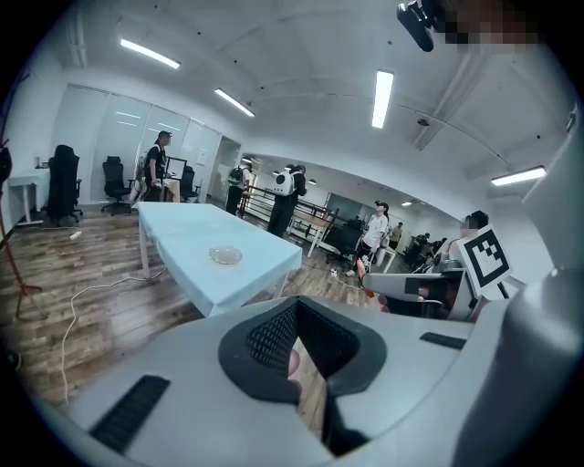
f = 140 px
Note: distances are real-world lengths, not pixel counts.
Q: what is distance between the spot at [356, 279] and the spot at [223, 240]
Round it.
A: 8 ft
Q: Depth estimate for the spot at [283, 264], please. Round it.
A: 3 ft
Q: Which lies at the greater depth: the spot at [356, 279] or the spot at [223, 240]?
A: the spot at [356, 279]
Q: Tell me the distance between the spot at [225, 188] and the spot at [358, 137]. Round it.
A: 15 ft
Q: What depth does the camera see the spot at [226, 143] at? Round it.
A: 14 ft
